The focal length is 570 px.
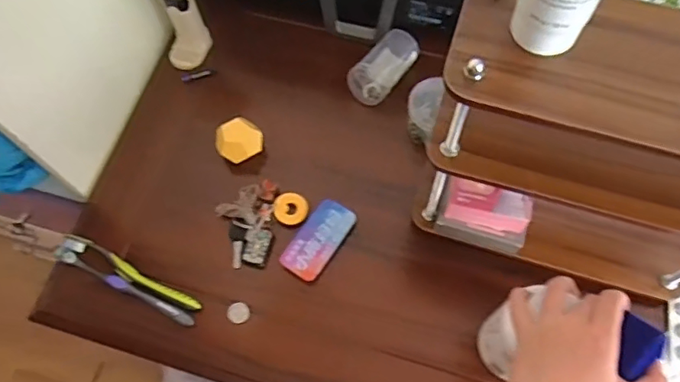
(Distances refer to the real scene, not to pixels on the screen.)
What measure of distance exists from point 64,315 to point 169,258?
0.129m

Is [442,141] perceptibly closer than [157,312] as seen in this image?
Yes

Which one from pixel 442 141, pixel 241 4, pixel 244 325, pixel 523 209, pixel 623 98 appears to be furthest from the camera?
pixel 241 4

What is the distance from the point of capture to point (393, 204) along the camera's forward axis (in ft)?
2.169

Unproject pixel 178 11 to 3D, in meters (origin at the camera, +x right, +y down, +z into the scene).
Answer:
(-0.203, -0.226, 0.711)

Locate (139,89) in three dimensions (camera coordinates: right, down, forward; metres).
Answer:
(-0.264, -0.134, 0.745)

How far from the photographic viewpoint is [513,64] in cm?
39.6

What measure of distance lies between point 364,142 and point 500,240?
205mm

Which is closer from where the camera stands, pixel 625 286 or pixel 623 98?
pixel 623 98

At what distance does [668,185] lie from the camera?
0.469 metres

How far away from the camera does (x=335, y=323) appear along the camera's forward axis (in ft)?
2.047

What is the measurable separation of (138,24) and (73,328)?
14.88 inches

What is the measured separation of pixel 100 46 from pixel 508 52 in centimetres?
49.2

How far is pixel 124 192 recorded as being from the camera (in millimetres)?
707

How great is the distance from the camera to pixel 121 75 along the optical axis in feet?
2.337

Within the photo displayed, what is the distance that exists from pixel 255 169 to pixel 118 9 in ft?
0.829

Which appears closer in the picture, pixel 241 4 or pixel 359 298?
pixel 359 298

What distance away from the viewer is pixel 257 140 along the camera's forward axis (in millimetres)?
673

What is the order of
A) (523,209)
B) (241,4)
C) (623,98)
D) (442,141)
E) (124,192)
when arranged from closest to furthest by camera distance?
(623,98), (442,141), (523,209), (124,192), (241,4)

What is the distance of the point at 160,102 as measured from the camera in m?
0.752

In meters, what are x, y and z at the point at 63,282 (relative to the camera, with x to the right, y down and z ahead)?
(-0.314, 0.104, 0.643)

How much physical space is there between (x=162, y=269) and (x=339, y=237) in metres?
0.205

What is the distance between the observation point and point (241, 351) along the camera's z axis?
614mm
